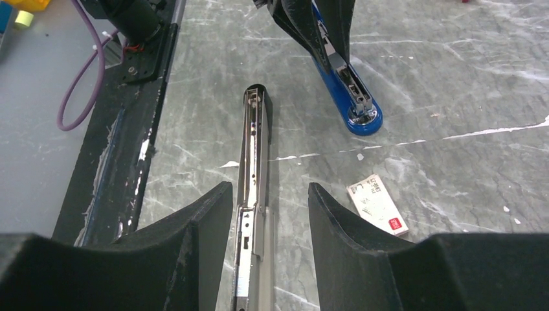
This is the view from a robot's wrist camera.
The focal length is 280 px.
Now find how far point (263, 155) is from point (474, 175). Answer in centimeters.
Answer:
19
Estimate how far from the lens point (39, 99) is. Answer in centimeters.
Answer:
50
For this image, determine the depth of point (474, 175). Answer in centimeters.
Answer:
24
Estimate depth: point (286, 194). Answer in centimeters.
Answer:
28
